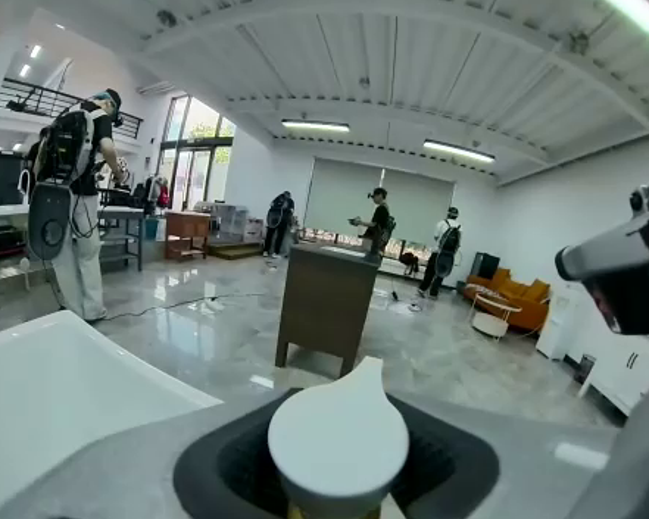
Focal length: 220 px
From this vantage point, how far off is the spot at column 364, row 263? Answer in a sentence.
Its depth is about 1.08m.
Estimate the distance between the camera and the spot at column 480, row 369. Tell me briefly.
1.51m from the camera.
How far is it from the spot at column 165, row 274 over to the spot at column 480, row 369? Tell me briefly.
Close to 3.58m.
